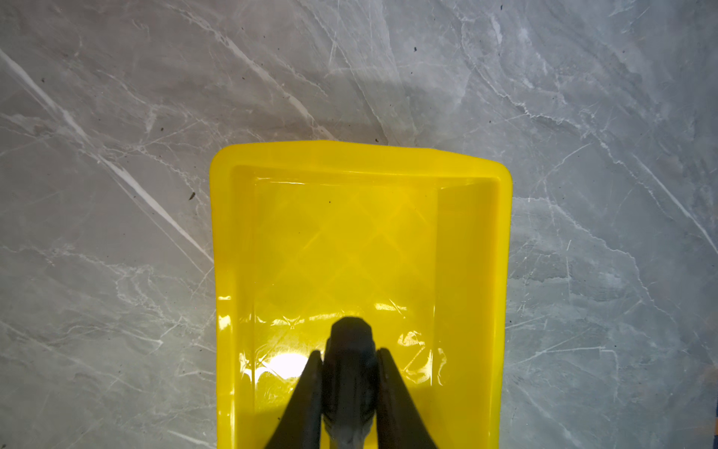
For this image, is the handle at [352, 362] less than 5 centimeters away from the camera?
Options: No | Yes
No
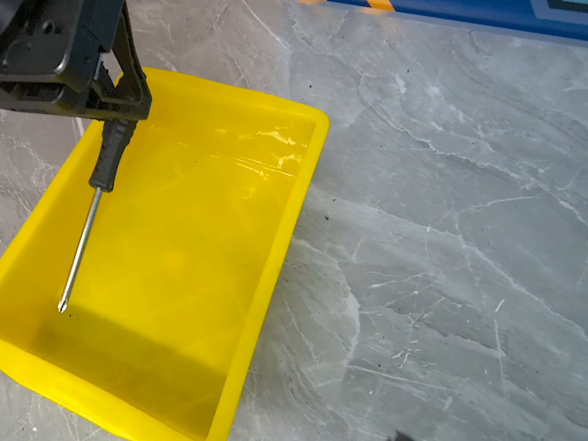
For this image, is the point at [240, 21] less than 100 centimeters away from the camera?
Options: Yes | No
Yes
